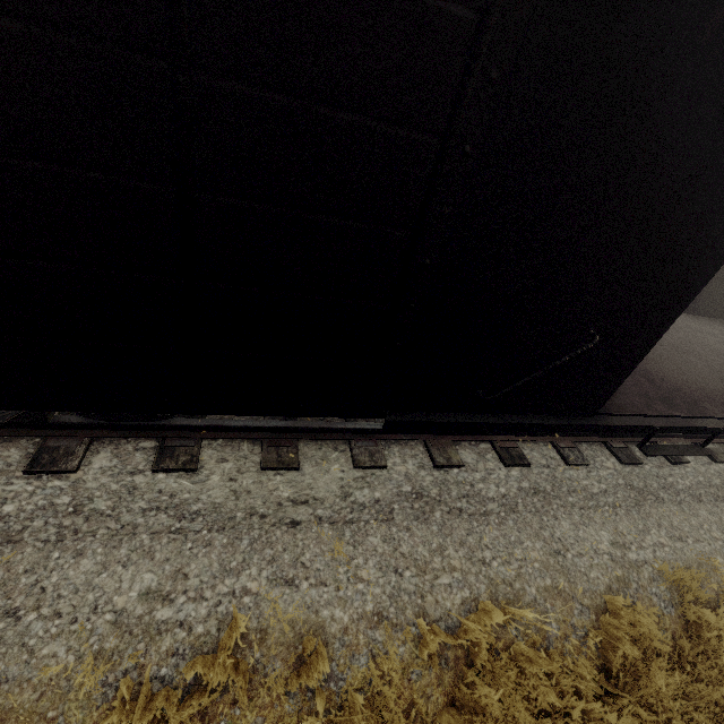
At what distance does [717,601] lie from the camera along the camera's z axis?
169 inches

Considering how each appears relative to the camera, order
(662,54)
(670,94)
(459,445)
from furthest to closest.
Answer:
(459,445) > (670,94) > (662,54)

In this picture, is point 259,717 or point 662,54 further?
point 259,717

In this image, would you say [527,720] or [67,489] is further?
[67,489]

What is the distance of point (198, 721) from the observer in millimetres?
2602

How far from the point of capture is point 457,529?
4.04 m

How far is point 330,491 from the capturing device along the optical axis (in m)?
3.91

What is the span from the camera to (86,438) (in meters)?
3.65

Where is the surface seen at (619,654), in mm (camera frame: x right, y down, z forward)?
(2426, 2756, 3412)

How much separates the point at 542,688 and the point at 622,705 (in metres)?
1.21

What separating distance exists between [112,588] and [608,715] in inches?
166

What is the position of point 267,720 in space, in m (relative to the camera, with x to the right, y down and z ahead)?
(-0.71, 2.69, 2.72)

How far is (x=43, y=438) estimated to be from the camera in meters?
3.54

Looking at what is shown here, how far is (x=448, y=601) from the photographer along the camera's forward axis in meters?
3.45

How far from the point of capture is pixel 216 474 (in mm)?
3719

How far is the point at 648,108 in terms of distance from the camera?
81.0 inches

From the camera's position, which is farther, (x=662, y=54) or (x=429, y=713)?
(x=429, y=713)

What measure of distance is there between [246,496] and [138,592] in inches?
42.8

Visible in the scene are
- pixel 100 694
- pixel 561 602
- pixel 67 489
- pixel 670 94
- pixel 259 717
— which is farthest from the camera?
pixel 561 602

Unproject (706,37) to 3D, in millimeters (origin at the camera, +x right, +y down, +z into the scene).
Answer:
(1806, -1700, 1898)

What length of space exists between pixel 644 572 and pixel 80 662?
5.52 meters

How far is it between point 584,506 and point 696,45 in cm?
469

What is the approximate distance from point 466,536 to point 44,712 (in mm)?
3655
